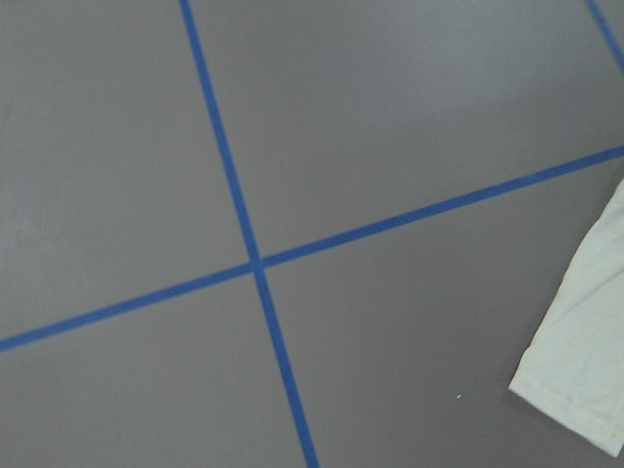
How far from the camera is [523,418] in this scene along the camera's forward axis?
398 millimetres

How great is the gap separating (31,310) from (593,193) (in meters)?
0.526

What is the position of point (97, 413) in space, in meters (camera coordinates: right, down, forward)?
(-0.183, 0.153, 0.401)

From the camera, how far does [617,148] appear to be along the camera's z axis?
45.3cm

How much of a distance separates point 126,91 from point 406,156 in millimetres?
286

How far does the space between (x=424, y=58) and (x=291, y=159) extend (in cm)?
17.2

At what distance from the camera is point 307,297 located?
423 millimetres

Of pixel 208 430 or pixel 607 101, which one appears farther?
pixel 607 101

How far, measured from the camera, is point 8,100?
1.563 feet

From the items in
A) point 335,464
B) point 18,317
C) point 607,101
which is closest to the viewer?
point 335,464

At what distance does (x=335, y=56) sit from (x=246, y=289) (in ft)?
0.824

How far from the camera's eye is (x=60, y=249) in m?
0.437

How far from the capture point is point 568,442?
0.391 m

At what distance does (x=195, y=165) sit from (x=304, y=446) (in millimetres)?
272

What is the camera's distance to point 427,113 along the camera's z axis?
0.466 meters

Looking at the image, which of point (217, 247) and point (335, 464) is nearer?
point (335, 464)

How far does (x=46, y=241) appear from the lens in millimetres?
439

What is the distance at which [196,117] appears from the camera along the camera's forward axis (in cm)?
46.9

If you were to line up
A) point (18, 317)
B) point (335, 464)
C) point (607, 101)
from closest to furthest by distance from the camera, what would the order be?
point (335, 464) < point (18, 317) < point (607, 101)

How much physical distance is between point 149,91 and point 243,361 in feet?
0.926

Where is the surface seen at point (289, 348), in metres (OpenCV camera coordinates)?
(-0.020, 0.100, 0.413)

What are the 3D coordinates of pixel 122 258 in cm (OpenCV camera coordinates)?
(-17.3, 2.2, 43.4)

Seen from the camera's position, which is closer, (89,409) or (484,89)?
(89,409)
